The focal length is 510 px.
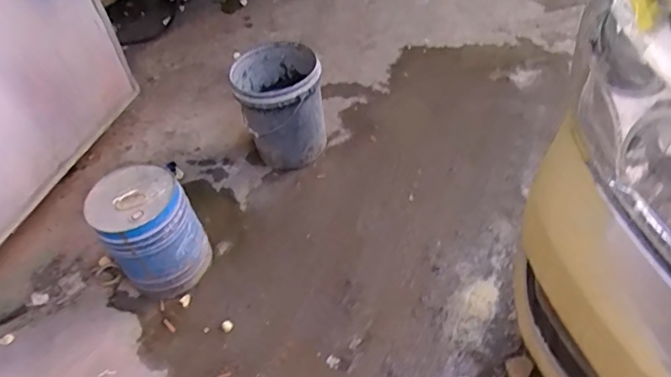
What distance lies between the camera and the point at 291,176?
202.1cm

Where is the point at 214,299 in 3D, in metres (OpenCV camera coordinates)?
(-0.392, 0.360, 1.661)

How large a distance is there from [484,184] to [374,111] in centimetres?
61.9

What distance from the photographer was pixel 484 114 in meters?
2.137

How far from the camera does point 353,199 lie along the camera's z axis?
1.872 m

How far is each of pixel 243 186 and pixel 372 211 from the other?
1.727 ft

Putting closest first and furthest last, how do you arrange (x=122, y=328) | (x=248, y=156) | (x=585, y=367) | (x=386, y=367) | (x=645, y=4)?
1. (x=645, y=4)
2. (x=585, y=367)
3. (x=386, y=367)
4. (x=122, y=328)
5. (x=248, y=156)

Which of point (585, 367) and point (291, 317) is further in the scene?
point (291, 317)

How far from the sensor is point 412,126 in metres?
2.104

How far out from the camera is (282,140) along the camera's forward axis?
182.6 cm

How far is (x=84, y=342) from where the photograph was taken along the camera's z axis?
5.082 ft

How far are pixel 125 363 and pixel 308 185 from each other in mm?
867

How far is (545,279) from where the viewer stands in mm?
802

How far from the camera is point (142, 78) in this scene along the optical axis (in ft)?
8.780

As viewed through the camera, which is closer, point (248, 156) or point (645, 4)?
point (645, 4)

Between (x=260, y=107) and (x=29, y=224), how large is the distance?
95.2 cm

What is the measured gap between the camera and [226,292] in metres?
1.665

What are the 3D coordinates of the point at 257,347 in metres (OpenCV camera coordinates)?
(-0.231, 0.473, 1.517)

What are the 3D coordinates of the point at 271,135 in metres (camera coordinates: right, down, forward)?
(-0.231, -0.191, 1.858)

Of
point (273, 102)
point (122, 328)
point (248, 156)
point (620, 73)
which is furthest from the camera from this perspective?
point (248, 156)

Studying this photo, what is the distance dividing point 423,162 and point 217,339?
0.978 metres

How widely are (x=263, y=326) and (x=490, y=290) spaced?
0.698m

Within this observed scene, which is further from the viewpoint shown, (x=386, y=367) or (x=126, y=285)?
(x=126, y=285)
